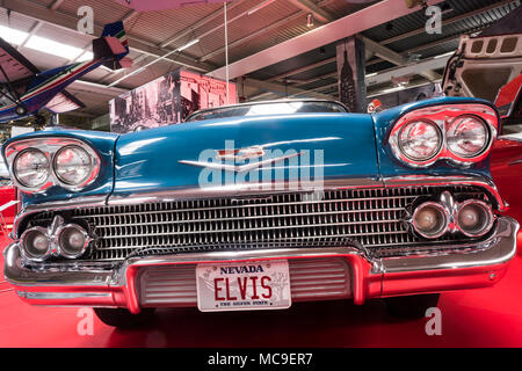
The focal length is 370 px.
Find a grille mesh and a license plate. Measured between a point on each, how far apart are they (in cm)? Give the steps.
Grille mesh: at (259, 220), depth ≈ 148.6 cm
License plate: at (244, 286), depth ≈ 140.6 cm
Gap across the image ≈ 24.9 cm
Depth gap = 148.6 - 140.6 = 8.0 cm
Straight-line distance = √(gap across the image² + depth gap²) = √(24.9² + 8.0²) = 26.2 cm
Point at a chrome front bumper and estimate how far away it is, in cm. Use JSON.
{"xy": [356, 259], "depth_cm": 133.3}
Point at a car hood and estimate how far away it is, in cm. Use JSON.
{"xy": [247, 151], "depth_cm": 147.7}
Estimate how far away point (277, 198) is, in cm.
147.6
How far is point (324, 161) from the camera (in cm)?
146.2
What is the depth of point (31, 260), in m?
1.516
